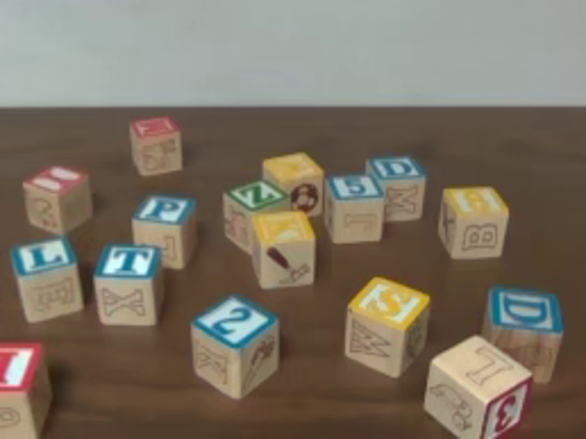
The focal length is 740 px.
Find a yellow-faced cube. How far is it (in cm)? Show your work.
Position in the image: (384, 344)
Opposite edges: (369, 368), (402, 285)
Size in pixels = sqrt((402 - 369)^2 + (368 - 285)^2) = 89 px
Real size ≈ 4.2 cm
Distance from the camera = focal length * real size / size in pixels = 740 * 4.2 / 89 = 34.9 cm
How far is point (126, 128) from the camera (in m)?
0.592
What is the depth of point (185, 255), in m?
0.423
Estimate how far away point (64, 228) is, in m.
0.458
